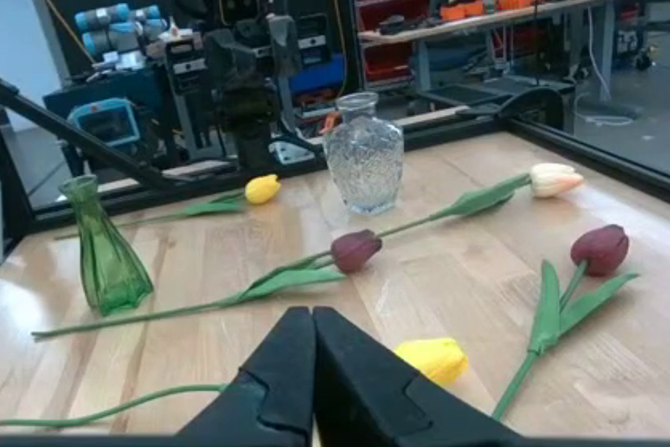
### Compare the yellow tulip near (435, 354) and the dark maroon tulip near (603, 244): which one is closer to the gripper's fingertips?
yellow tulip

### State which way the green vase must move sideways for it to be horizontally centred in the photo.
right

### Seen from the camera, does the yellow tulip near (435, 354) appear farther or closer than the green vase?
closer

